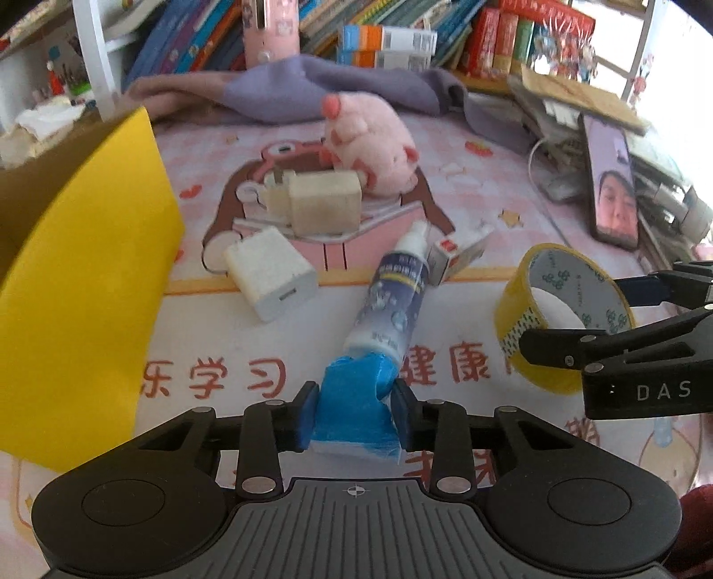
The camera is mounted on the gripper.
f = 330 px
Q: What distance separates the blue packet at (357, 401) from the spray bottle at (392, 299)? Give it in mm. Roughly is fine. Leave out the unit.
A: 70
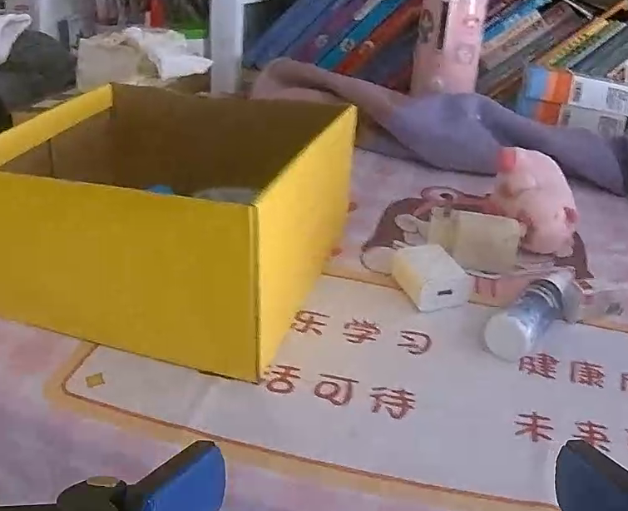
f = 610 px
Q: What distance separates the yellow cardboard box at (117, 265) from the purple cloth at (492, 131)? Give it in mm. Roughly is fine. Leave out the unit.
A: 485
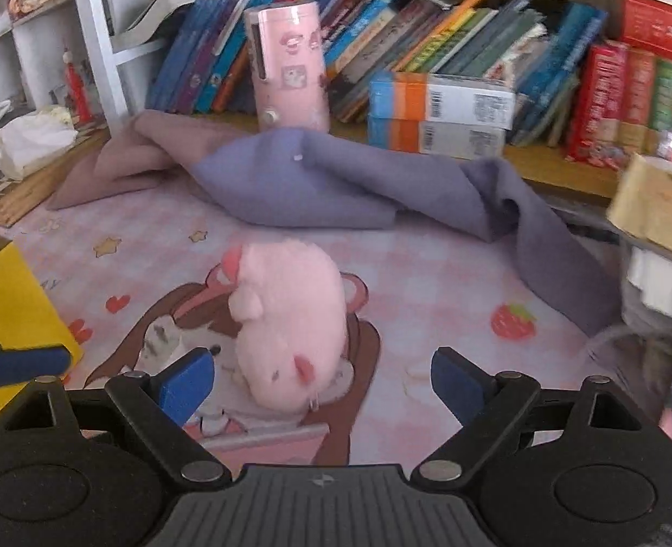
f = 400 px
Q: What distance separates point (315, 38) from the pink plush toy at (288, 325)? Give it in mm. Roughly is fine. Leave out the unit.
A: 319
